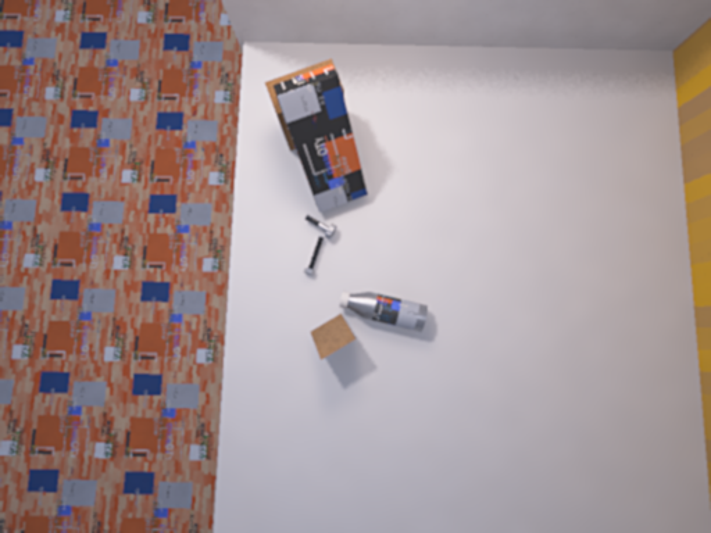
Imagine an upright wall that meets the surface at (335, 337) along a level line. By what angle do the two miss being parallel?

31 deg

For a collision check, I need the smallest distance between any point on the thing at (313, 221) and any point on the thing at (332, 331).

13.7 cm

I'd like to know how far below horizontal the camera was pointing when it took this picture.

82 deg

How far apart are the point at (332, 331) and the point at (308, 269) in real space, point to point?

12.0 cm

